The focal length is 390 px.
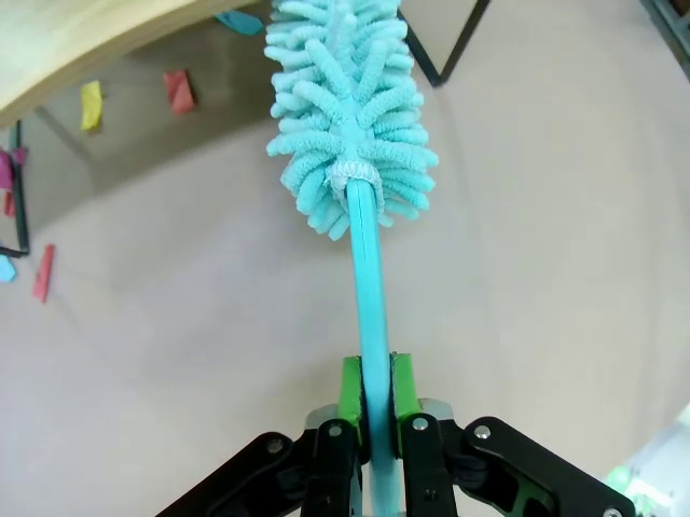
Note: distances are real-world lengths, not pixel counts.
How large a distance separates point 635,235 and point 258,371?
371 millimetres

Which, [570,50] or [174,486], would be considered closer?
[174,486]

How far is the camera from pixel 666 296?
0.31m

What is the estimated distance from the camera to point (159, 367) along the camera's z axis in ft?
0.89

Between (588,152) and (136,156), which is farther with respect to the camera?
(588,152)

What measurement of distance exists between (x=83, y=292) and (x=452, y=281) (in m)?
0.30

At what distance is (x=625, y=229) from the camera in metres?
0.32

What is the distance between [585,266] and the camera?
306 millimetres

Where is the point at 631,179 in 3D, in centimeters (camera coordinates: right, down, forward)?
(29.2, -8.8, 32.3)

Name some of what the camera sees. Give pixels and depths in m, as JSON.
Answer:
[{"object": "teal duster", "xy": [350, 108], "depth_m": 0.135}]

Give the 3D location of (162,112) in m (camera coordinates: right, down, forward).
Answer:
(-0.160, -0.131, 0.294)

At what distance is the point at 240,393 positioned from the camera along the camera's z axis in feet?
0.90

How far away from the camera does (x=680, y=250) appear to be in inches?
12.65

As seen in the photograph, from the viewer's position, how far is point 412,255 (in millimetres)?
294

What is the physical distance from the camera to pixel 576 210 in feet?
1.02

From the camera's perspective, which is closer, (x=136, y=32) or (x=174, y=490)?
(x=136, y=32)

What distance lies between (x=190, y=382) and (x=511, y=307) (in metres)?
0.26

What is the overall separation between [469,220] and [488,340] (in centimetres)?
9.7
